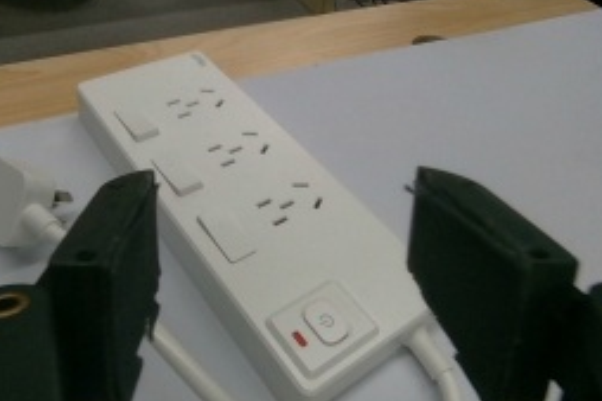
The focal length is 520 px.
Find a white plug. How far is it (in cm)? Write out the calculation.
Position in the image: (17, 195)
Edges: (13, 245), (30, 167)
Span in the image = √((30 - 13)² + (245 - 167)²) = 80 px
Actual span ≈ 3.6 cm
Distance from the camera = focal length × actual span / span in the image = 520 × 3.6 / 80 = 23.4 cm
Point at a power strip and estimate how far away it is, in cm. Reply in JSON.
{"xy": [283, 247], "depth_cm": 23.1}
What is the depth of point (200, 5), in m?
1.797
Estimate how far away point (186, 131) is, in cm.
28.0
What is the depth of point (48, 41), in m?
1.573
